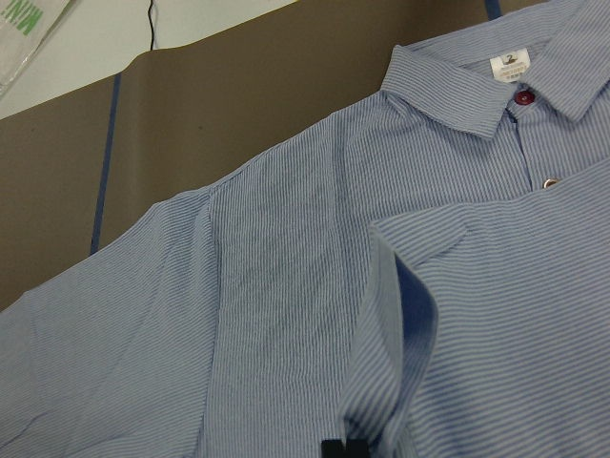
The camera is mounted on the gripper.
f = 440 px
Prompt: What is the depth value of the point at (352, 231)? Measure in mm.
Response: 333 mm

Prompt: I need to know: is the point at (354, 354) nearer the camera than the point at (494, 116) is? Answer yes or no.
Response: yes

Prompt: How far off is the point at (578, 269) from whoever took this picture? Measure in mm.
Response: 263 mm

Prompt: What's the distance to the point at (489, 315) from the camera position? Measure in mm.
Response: 268 mm

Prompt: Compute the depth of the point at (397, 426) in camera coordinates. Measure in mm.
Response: 170 mm

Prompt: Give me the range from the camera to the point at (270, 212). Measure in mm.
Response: 369 mm

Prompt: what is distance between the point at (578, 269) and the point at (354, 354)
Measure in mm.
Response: 167 mm

